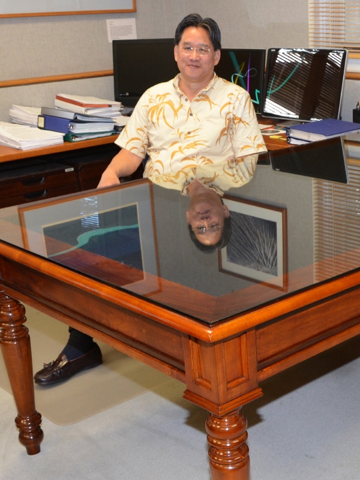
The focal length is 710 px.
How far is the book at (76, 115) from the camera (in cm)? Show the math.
Opposite edges: (41, 108), (112, 121)
Physical size ≈ 34.9 cm
Size in pixels = √((112 - 41)² + (121 - 108)²) = 72 px
Depth = focal length × physical size / size in pixels = 710 × 34.9 / 72 = 344.2 cm
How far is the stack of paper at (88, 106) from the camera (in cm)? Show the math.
Opposite edges: (55, 100), (121, 109)
Physical size ≈ 33.1 cm
Size in pixels = √((121 - 55)² + (109 - 100)²) = 67 px
Depth = focal length × physical size / size in pixels = 710 × 33.1 / 67 = 350.8 cm
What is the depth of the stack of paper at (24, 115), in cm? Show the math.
Opposite edges: (9, 110), (40, 114)
Physical size ≈ 15.8 cm
Size in pixels = √((40 - 9)² + (114 - 110)²) = 31 px
Depth = focal length × physical size / size in pixels = 710 × 15.8 / 31 = 361.9 cm
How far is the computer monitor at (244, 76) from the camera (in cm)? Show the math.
Opposite edges: (256, 49), (256, 113)
Physical size ≈ 31.7 cm
Size in pixels = 113 - 49 = 64 px
Depth = focal length × physical size / size in pixels = 710 × 31.7 / 64 = 351.7 cm
